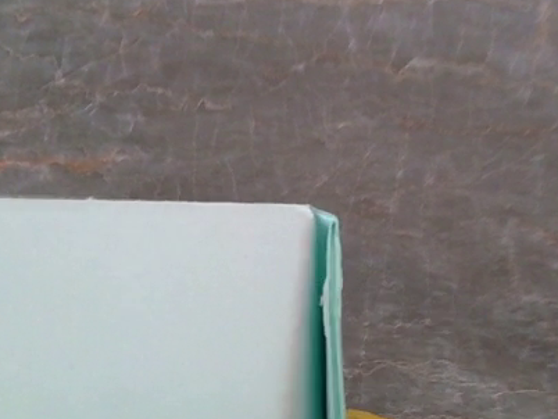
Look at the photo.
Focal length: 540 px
Okay, how far behind the paper box @ (x=329, y=362) does the surface at (x=58, y=175) sit? A rough figure will do. Don't use digits.
Nineteen centimetres.
the surface at (x=49, y=355) further from lens than the surface at (x=508, y=2)
No.
What is the distance between the camera and the white-faced panel @ (x=85, y=348)? A rough figure will do. Don't use digits.
Six centimetres.
The surface at (x=325, y=411) or the surface at (x=114, y=181): which one is farther away from the camera?
The surface at (x=114, y=181).
Compare the surface at (x=110, y=249) with the surface at (x=83, y=18): which one is closer to the camera?
The surface at (x=110, y=249).
Give the 3D distance separating the surface at (x=325, y=411) and the surface at (x=58, y=175). A rough figure will do. Don't use digits.
Twenty-three centimetres.
